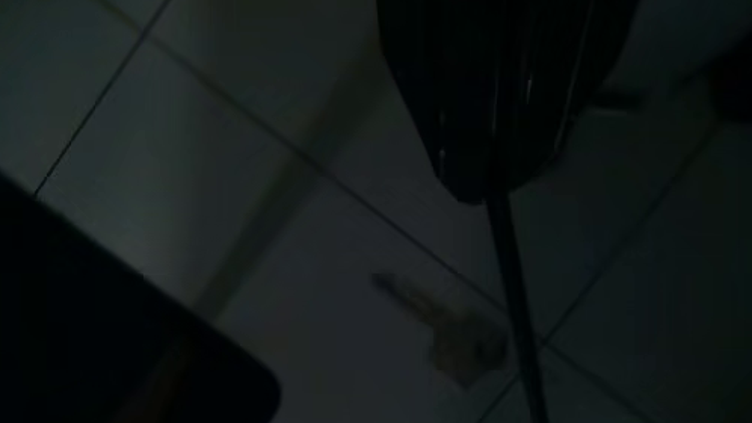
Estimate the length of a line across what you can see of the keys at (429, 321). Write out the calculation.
Actual size ≈ 18.1 cm
Endpoints: (373, 284), (498, 367)
Size in the image = sqrt((498 - 373)^2 + (367 - 284)^2) = 150 px
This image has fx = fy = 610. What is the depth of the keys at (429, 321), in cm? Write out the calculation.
Depth = focal length * actual size / size in the image = 610 * 18.1 / 150 = 73.6 cm
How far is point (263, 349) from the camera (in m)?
0.75
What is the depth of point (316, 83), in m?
0.76
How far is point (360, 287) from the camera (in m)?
0.76
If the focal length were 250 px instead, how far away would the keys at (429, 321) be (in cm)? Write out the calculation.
Depth = focal length * actual size / size in the image = 250 * 18.1 / 150 = 30.2 cm
